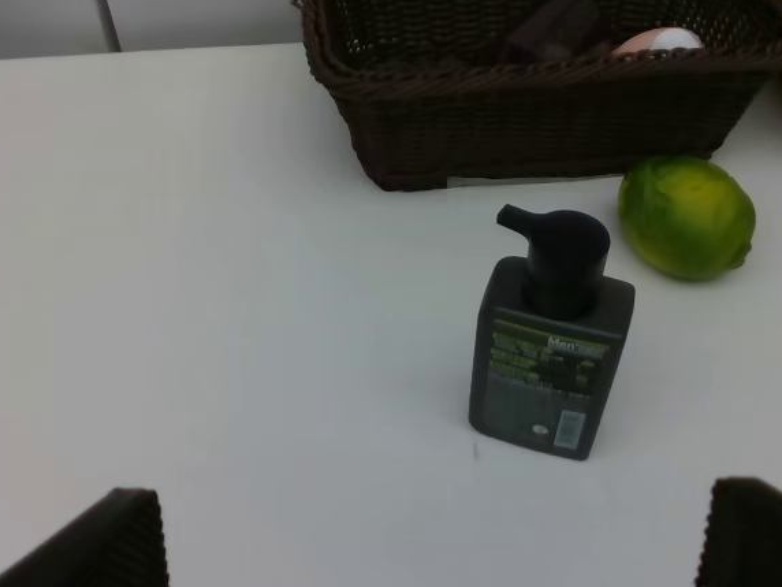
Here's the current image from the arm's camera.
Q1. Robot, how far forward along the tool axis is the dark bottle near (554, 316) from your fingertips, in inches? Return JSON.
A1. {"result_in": 8.4}

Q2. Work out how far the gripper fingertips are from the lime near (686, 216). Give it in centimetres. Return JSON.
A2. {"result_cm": 37.8}

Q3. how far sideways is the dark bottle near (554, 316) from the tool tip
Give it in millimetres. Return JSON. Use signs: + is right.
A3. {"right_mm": 57}

